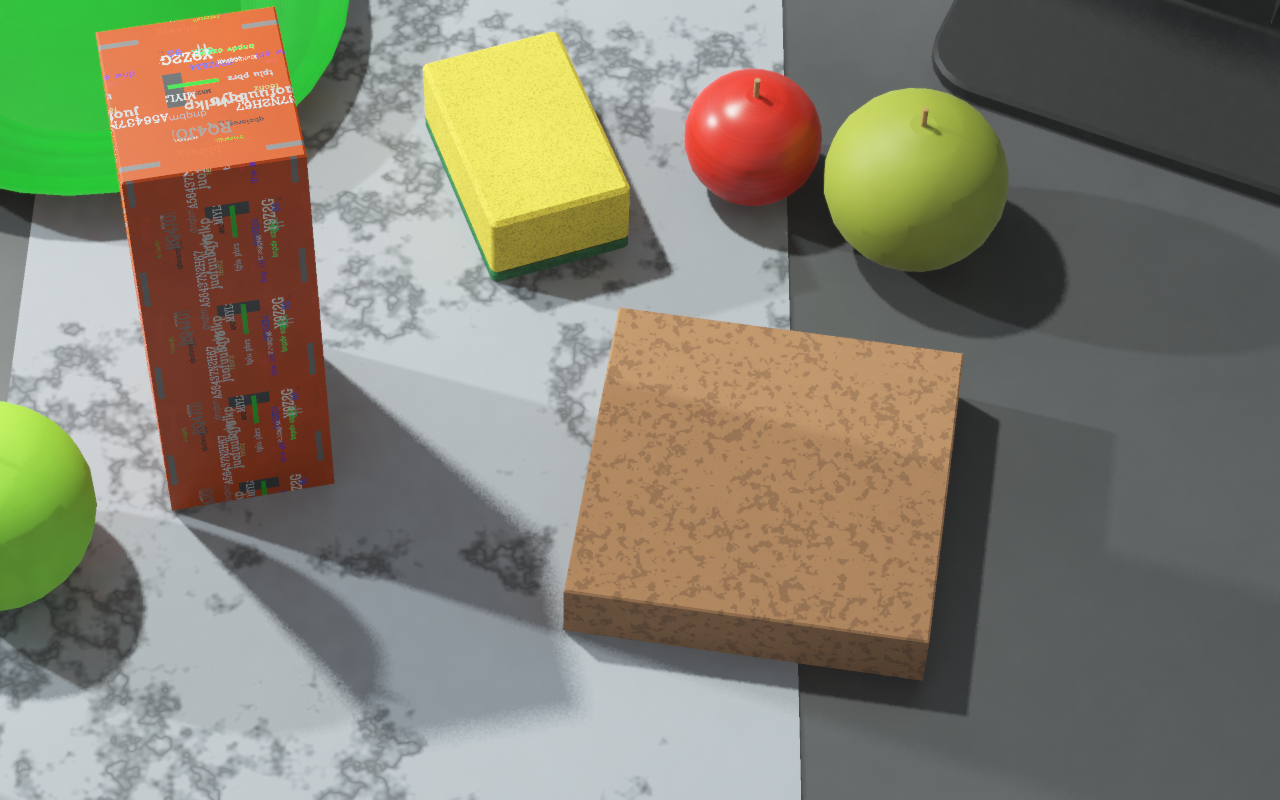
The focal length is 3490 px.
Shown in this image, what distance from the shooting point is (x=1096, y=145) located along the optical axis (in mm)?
1558

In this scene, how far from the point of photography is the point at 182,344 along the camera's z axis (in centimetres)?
134.3

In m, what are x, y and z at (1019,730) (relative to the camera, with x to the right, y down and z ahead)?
(0.150, 0.131, 1.382)

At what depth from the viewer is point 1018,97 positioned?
1561mm

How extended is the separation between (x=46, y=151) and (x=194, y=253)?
9.96 inches

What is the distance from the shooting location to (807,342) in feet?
4.765

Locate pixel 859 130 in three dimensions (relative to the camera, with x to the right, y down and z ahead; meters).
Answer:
(0.093, -0.114, 1.476)

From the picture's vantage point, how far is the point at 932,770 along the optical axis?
1370 mm

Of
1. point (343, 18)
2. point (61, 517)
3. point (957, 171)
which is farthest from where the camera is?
point (343, 18)

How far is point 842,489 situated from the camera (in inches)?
55.50

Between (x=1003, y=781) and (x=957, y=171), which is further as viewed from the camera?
(x=957, y=171)

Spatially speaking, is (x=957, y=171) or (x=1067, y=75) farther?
(x=1067, y=75)

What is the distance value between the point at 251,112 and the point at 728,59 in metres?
0.356

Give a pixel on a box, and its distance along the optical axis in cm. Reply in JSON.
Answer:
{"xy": [766, 494], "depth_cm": 140.7}

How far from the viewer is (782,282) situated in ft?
4.948

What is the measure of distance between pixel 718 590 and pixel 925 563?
84 mm

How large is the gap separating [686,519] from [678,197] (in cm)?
19.2

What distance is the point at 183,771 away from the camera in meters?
1.361
